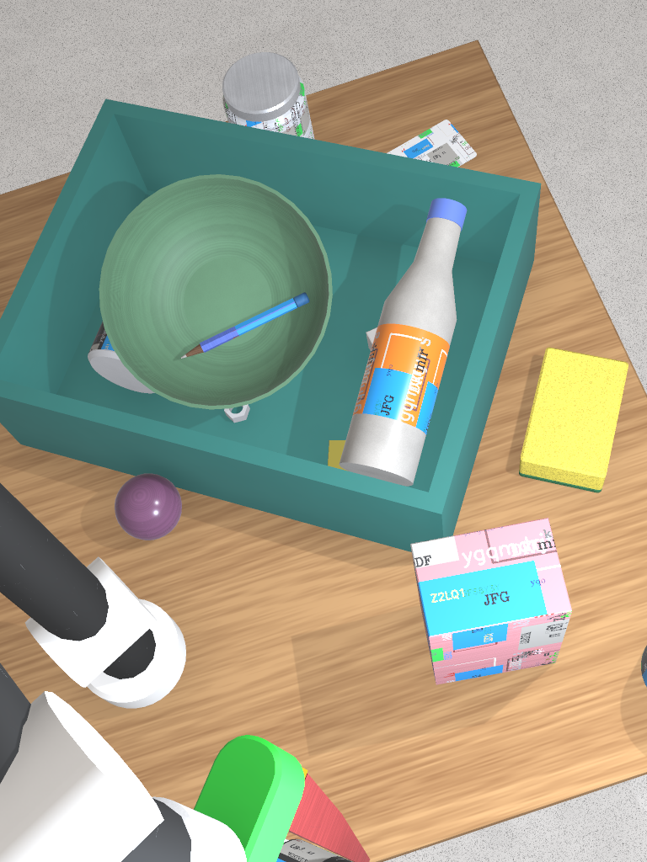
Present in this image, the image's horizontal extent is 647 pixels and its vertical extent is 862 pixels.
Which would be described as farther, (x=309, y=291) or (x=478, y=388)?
(x=309, y=291)

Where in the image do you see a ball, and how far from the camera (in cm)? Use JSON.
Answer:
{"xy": [147, 507], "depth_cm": 93.9}

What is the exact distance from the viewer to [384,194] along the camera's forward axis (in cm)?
100.2

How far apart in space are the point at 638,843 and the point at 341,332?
1.08 m

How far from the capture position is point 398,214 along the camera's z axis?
3.362 ft

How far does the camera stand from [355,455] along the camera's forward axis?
2.860ft

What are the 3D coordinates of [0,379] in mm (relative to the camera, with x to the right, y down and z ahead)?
(-269, -43, 948)

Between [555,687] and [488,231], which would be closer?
[555,687]

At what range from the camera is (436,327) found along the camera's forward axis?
2.914 feet

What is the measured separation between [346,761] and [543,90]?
1731mm

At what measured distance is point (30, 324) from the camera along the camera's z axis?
38.33 inches

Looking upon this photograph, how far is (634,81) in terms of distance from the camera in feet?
7.43

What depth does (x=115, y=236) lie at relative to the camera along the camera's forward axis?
93.5cm

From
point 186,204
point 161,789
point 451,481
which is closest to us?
point 451,481

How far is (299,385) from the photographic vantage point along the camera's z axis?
1024 millimetres

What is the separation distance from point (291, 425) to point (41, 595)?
331mm

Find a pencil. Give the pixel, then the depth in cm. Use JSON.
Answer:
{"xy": [249, 325], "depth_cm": 96.3}

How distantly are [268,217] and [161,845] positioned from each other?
62.9 centimetres

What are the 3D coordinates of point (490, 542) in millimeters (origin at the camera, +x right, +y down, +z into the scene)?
(114, 76, 777)
